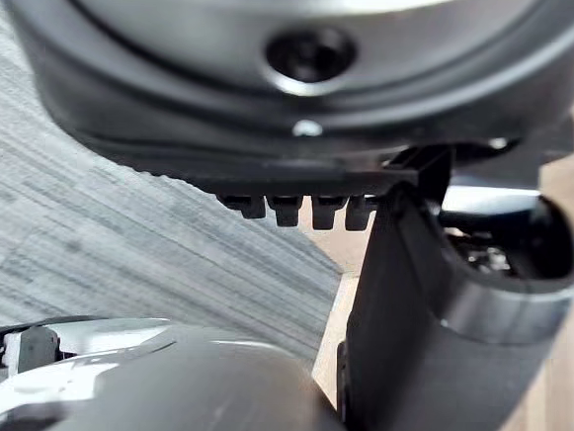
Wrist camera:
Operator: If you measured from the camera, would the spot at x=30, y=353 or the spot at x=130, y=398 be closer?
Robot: the spot at x=130, y=398
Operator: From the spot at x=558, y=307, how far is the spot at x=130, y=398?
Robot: roughly 12.2 centimeters
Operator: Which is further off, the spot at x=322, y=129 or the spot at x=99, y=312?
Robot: the spot at x=99, y=312
